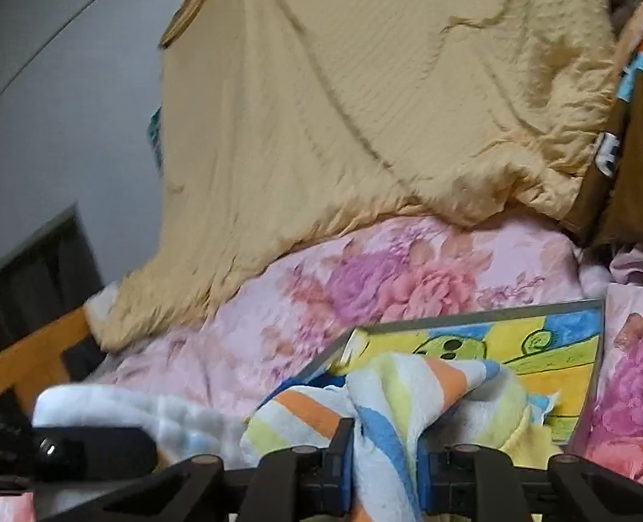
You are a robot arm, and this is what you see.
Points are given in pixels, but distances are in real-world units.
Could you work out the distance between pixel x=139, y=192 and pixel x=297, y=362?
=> It comes to 113.9 centimetres.
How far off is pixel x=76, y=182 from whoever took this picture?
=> 164.7 centimetres.
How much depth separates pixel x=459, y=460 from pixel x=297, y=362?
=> 57.7 centimetres.
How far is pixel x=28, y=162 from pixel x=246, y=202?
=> About 144.9 centimetres.
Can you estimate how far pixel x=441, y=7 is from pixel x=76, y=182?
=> Roughly 147.0 centimetres.
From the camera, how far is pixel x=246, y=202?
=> Maybe 96.6 centimetres.
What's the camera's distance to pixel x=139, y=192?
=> 153.6 centimetres from the camera.
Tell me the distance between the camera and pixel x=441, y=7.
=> 91.7 centimetres.
